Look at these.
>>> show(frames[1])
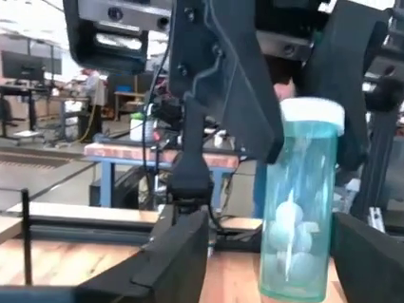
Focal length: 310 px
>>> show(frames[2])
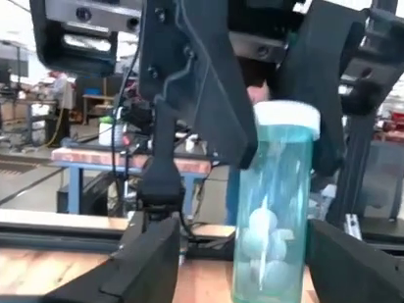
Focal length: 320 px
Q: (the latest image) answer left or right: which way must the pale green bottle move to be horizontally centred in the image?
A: Left
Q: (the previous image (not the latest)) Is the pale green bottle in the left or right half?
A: Right
